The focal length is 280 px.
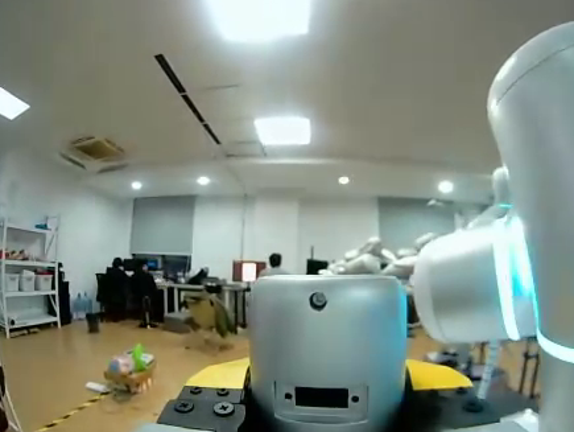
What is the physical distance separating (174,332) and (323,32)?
436.7cm

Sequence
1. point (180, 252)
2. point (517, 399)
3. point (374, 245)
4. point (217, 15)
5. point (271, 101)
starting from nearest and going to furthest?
point (517, 399)
point (217, 15)
point (374, 245)
point (271, 101)
point (180, 252)

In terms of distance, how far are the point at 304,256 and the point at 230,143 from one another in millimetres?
2266

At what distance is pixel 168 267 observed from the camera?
490.3 cm

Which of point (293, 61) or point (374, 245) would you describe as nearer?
point (293, 61)

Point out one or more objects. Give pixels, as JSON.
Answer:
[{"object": "silver inspection probe", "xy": [327, 418]}]

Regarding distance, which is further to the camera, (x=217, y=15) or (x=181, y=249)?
(x=181, y=249)

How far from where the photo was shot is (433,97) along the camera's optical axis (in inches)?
85.10

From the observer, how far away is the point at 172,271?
4.88 m

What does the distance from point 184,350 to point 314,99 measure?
322.7 cm

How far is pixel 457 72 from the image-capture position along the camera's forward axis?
1746 millimetres

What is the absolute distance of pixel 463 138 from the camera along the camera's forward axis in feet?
8.99

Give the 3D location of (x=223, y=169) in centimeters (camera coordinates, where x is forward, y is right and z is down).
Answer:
(414.6, -97.1, -70.4)

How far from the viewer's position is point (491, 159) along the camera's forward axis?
311.5 centimetres

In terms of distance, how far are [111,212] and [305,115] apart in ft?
14.12

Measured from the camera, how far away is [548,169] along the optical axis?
0.195 ft

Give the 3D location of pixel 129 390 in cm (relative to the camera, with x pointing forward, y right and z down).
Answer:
(176.1, -141.7, 139.3)

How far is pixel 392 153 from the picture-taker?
3461 millimetres
